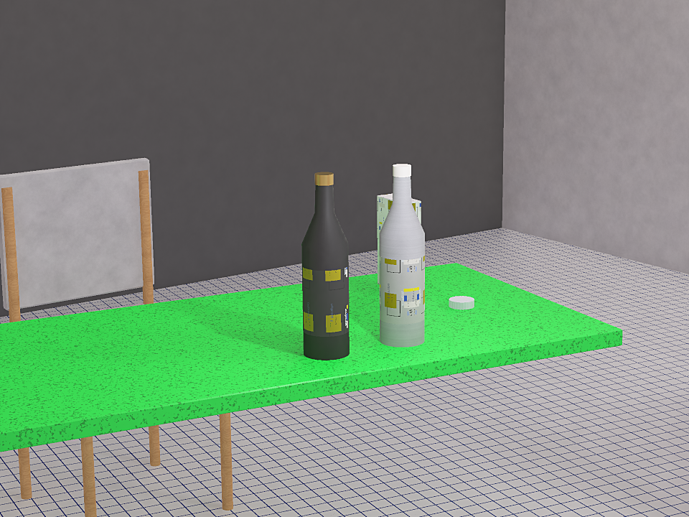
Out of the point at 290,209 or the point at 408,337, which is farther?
the point at 290,209

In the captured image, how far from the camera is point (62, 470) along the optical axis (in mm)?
4000

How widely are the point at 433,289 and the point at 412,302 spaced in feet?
1.260

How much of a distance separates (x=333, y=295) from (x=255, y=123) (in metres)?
3.727

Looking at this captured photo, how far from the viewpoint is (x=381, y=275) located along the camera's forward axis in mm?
2446

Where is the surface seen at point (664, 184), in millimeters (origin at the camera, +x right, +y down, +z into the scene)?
(1325, -308, 6080)

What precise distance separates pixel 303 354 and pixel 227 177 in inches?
143.08

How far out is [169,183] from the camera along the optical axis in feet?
19.139

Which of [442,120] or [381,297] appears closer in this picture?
[381,297]

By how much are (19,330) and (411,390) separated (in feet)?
7.298

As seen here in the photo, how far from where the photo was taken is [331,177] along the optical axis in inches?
92.29

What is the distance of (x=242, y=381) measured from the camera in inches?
89.86

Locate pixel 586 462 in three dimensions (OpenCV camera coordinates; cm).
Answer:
(66.1, 55.9, 401.8)

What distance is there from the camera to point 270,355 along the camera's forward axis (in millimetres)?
2416

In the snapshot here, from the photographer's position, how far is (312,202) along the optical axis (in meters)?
6.265

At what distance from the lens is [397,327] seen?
2444mm
